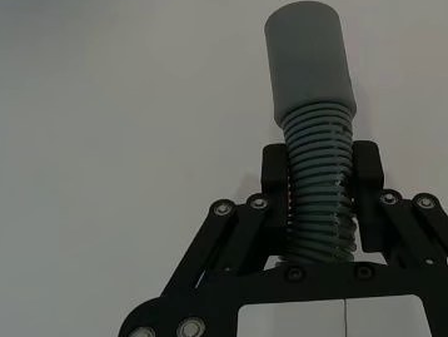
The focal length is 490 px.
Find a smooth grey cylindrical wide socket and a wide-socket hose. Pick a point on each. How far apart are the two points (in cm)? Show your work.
Smooth grey cylindrical wide socket: at (305, 63), depth ≈ 17.9 cm
Wide-socket hose: at (318, 183), depth ≈ 16.5 cm
Offset across the image ≈ 4.2 cm
Depth offset = 17.9 − 16.5 = 1.4 cm
Distance = √(offset across the image² + depth offset²) = √(4.2² + 1.4²) = 4.4 cm
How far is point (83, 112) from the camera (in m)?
0.276
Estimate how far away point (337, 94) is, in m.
0.175
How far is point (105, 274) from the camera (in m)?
0.225
